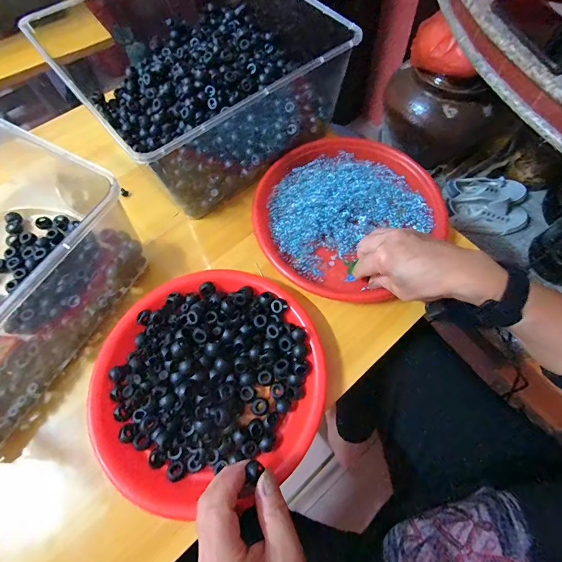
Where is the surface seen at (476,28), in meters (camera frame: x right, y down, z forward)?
(0.315, -0.408, 0.493)

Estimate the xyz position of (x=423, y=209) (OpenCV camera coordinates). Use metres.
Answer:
(0.189, -0.096, 0.423)

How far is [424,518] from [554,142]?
498mm

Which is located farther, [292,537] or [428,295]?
[428,295]

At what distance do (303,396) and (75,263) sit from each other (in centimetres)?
31.6

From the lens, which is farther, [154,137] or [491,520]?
[154,137]

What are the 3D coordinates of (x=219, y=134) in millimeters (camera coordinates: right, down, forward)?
(-79, -192, 429)

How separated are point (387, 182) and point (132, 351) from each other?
38.4 cm

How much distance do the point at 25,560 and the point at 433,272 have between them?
466 millimetres

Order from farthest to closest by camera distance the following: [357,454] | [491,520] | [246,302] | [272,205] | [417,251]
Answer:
[357,454]
[272,205]
[246,302]
[417,251]
[491,520]

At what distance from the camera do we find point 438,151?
2.989 ft

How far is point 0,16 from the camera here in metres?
0.607

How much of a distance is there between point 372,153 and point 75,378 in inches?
18.43

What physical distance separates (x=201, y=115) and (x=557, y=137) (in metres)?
0.489

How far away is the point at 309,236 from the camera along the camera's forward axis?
41.8 cm

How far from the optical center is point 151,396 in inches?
13.49

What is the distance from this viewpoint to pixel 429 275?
297 millimetres

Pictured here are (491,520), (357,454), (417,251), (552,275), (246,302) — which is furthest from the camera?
(552,275)

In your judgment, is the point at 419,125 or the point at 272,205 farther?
the point at 419,125

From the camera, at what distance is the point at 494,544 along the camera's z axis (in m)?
0.201

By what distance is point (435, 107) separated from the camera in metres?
0.792

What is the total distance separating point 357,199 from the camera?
1.400 feet

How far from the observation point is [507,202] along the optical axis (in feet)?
2.850
